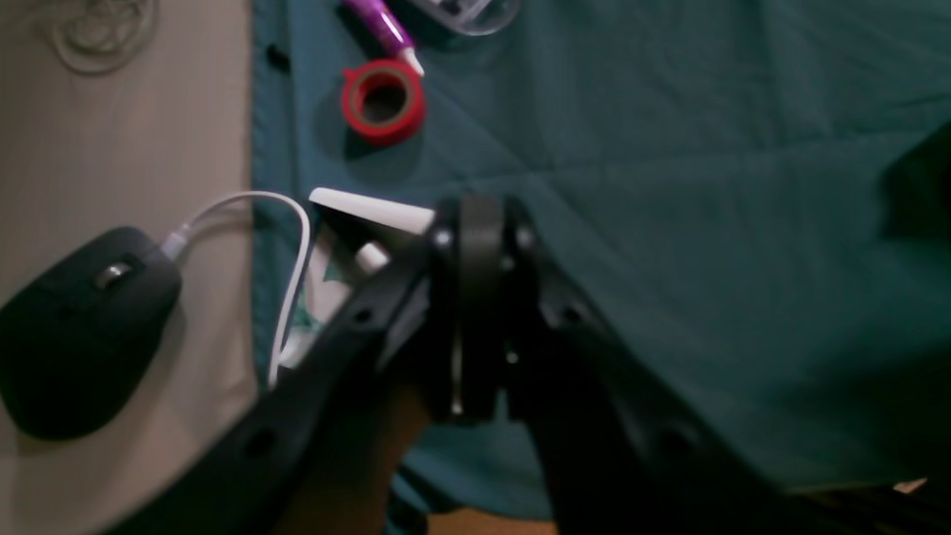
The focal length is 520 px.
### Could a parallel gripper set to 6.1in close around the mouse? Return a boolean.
true

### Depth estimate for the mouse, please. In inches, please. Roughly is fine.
11in

